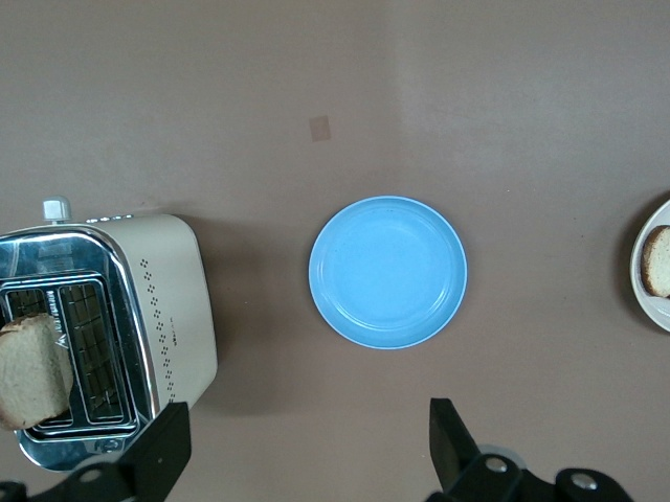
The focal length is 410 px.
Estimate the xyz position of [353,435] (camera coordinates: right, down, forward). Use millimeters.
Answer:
(22, 259, 579)

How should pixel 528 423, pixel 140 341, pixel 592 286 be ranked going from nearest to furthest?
pixel 140 341 < pixel 592 286 < pixel 528 423

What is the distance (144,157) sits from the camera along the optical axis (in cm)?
53.0

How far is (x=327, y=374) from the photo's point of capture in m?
0.566

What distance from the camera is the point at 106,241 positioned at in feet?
1.202

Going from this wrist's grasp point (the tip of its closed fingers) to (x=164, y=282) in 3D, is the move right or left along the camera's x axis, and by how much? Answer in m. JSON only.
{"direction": "left", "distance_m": 0.175}

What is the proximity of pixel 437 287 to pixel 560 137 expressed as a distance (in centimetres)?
23.7

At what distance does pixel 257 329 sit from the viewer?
22.09 inches

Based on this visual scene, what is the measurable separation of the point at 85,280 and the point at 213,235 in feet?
0.625

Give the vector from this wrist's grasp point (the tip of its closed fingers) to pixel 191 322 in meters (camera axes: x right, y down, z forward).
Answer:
(-0.163, 0.017, 0.313)

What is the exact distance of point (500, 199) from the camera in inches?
20.06

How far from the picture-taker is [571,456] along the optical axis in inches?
22.14

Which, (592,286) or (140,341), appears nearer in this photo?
(140,341)

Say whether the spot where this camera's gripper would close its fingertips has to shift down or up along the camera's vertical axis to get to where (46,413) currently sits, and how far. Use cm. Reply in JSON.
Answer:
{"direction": "down", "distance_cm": 9.0}

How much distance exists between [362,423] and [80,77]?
59.8 cm

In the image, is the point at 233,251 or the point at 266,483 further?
the point at 266,483

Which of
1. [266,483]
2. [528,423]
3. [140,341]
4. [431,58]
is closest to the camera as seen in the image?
[140,341]

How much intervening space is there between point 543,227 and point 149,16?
561 millimetres

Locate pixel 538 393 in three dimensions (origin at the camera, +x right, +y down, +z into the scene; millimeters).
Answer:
(274, 189, 550)

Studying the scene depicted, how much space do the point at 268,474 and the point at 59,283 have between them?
407 millimetres

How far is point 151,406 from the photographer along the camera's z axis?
0.392 metres

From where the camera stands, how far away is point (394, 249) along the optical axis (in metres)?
0.522

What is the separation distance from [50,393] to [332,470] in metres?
0.383

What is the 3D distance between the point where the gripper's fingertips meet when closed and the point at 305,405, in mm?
440

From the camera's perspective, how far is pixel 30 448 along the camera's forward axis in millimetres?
405

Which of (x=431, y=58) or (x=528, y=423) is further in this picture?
(x=528, y=423)

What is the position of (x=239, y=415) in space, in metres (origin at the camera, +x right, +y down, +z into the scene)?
(-0.144, 0.233, 0.586)
